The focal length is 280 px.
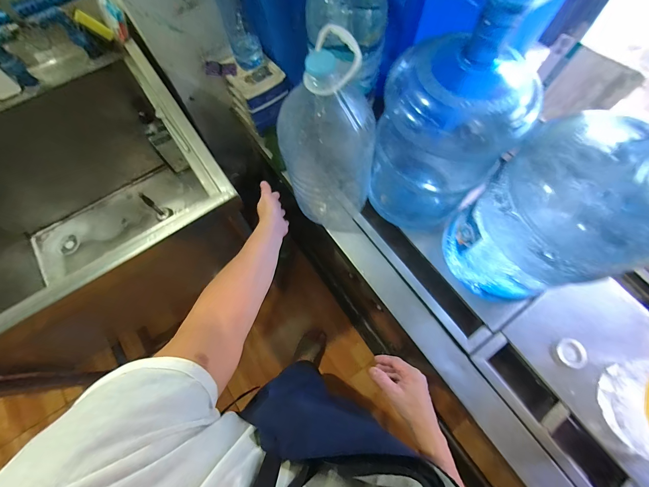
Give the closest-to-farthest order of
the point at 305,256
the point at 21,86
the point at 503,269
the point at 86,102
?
the point at 503,269, the point at 21,86, the point at 86,102, the point at 305,256

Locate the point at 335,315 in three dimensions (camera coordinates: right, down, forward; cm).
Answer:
(5.6, 35.3, 138.6)

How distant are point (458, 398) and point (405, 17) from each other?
901 mm

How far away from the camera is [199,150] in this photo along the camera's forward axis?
58.2 centimetres

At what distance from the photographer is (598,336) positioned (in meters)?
0.655

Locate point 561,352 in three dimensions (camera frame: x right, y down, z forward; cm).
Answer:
(55.4, 25.5, 65.7)

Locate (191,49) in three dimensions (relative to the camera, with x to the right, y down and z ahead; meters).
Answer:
(-0.358, -0.523, 0.759)

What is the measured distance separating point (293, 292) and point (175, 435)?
117.7cm

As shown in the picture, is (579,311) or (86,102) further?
(86,102)

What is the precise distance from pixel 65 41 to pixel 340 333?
4.477ft

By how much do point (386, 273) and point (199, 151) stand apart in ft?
1.771

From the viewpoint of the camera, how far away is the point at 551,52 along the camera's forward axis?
73.5 cm

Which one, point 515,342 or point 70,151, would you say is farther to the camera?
point 70,151

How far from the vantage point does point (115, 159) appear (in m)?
1.139

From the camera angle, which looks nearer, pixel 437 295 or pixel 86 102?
pixel 437 295

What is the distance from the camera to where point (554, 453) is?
594 mm

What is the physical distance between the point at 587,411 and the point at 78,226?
5.067 ft

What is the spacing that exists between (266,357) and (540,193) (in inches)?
44.49

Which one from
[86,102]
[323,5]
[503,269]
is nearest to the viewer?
[503,269]

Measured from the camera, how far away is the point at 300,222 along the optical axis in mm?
1282

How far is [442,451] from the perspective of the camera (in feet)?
1.372

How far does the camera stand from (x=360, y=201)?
765 millimetres

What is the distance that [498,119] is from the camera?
0.460 meters
